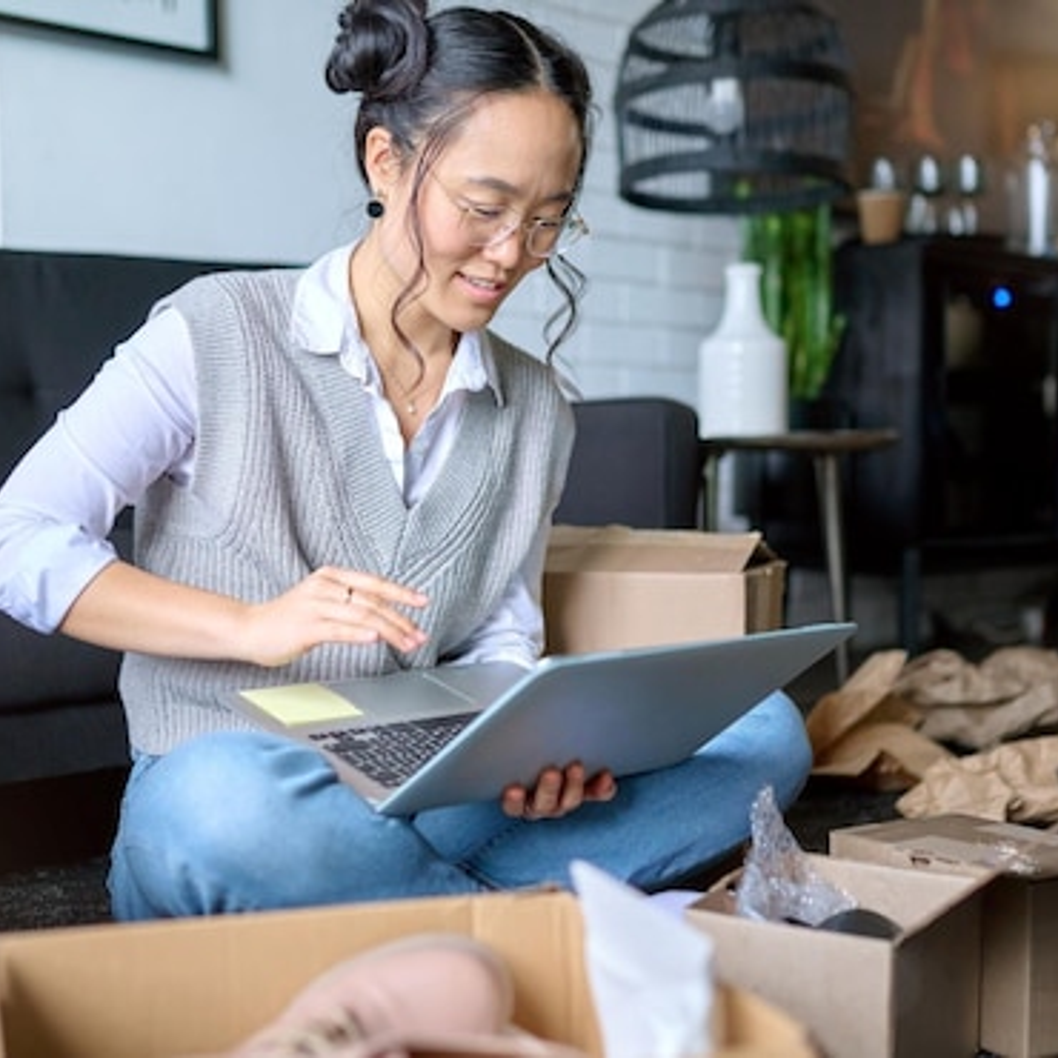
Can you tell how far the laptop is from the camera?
1.54 m
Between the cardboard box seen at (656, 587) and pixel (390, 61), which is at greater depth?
the cardboard box seen at (656, 587)
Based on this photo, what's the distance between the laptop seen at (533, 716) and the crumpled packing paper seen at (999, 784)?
1.06 m
